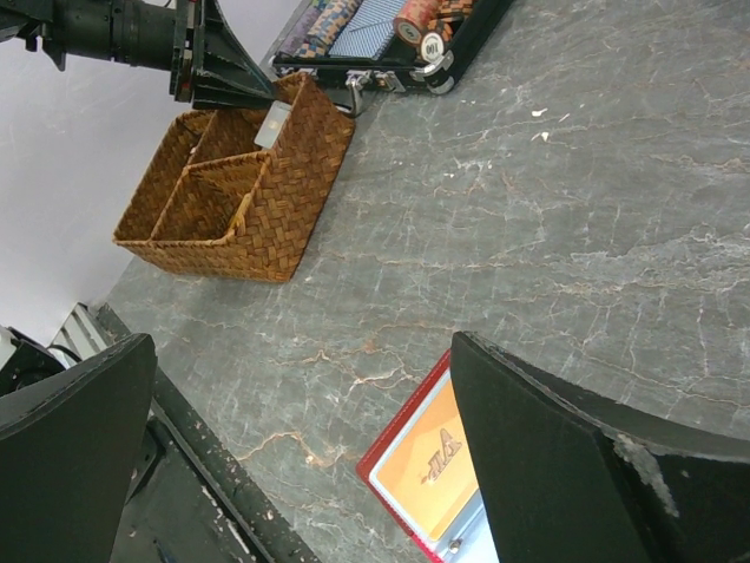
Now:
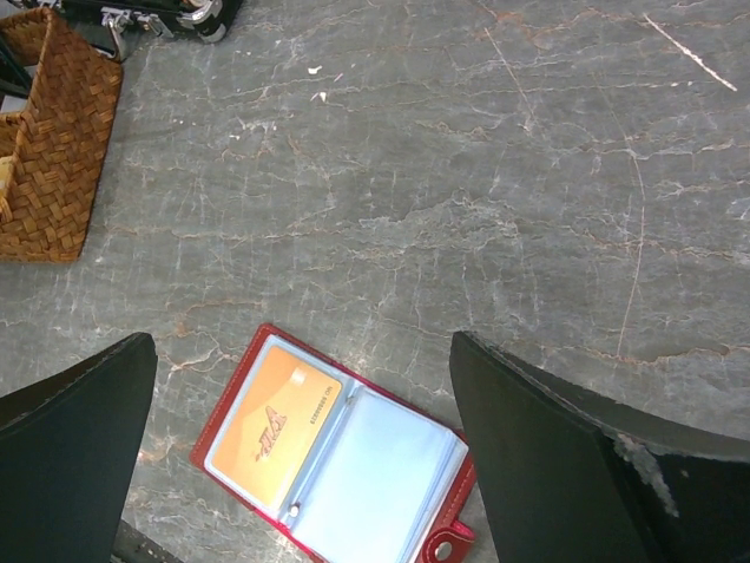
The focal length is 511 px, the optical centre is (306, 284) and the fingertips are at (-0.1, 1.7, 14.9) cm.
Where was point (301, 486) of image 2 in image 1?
[467, 522]
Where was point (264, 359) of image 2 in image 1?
[447, 382]
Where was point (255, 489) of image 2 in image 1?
[416, 513]
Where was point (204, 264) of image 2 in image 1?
[402, 289]
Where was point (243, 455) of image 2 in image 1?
[409, 474]
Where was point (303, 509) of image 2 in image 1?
[464, 546]
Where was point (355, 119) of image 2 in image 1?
[578, 156]
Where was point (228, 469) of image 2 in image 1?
[391, 486]
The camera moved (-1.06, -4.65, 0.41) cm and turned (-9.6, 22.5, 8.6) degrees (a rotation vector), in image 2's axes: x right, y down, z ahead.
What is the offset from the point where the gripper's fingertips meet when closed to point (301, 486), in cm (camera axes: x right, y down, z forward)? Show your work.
Same point in image 1: (467, 522)
Lens distortion: small
Without the rotation = (467, 522) rotated by (9.6, -22.5, -8.6) degrees = (282, 406)
Disparity in y = 406 - 486 = -80 px
Pixels from centre = 406 - 284 = 122 px
Depth = (focal length * move down - pixels from centre * move ahead) / disparity = (511 * (-4.65) - 122 * 0.41) / (-80) = (-2376.15 - 50.02) / (-80) = -2426.17 / (-80) = 30.3 cm
Right of the camera = (x - centre x) * depth / focal length = (301 - 306) * 30.3 / 511 = -0.3 cm
Down from the camera = (y - centre y) * depth / focal length = (486 - 284) * 30.3 / 511 = 12.0 cm
Offset = (right, down, depth) - fingertips = (-0.3, 12.0, 30.3) - (-0.1, 1.7, 14.9) = (-0.2, 10.3, 15.4) cm
Would the fingertips close on that exact spot? no
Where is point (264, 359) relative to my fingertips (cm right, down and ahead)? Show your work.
Same point in image 1: (447, 382)
Lens distortion: small
Without the rotation = (447, 382) rotated by (9.6, -22.5, -8.6) degrees = (248, 287)
Disparity in y = 287 - 359 = -72 px
Pixels from centre = 287 - 284 = 3 px
Depth = (focal length * move down - pixels from centre * move ahead) / disparity = (511 * (-4.65) - 3 * 0.41) / (-72) = (-2376.15 - 1.23) / (-72) = -2377.38 / (-72) = 33.0 cm
Right of the camera = (x - centre x) * depth / focal length = (264 - 306) * 33.0 / 511 = -2.7 cm
Down from the camera = (y - centre y) * depth / focal length = (359 - 284) * 33.0 / 511 = 4.8 cm
Offset = (right, down, depth) - fingertips = (-2.7, 4.8, 33.0) - (-0.1, 1.7, 14.9) = (-2.6, 3.1, 18.1) cm
Would the fingertips close on that exact spot? no
